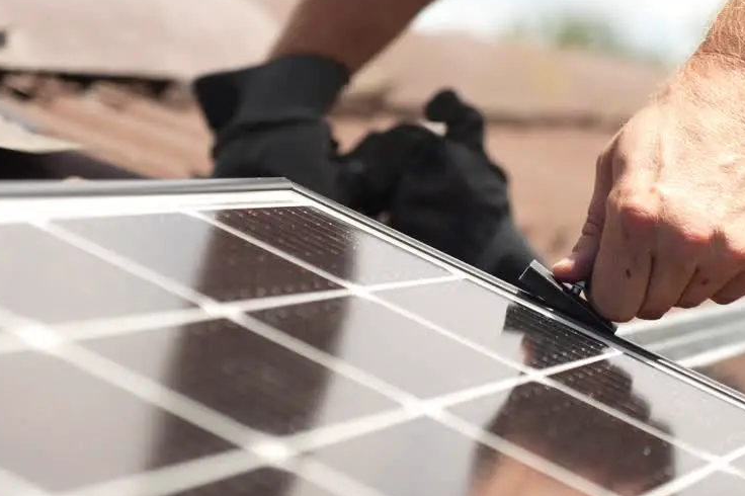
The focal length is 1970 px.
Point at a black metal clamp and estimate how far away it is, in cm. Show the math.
Location: (563, 298)
Opposite edges: (523, 270), (615, 331)
Span in pixels = sqrt((615 - 523)^2 + (331 - 270)^2) = 110 px
Real span: about 5.5 cm
Depth = focal length * real span / span in pixels = 1970 * 5.5 / 110 = 98.5 cm
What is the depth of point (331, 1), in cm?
130.4
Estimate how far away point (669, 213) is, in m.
0.937
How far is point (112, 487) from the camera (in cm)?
67.0
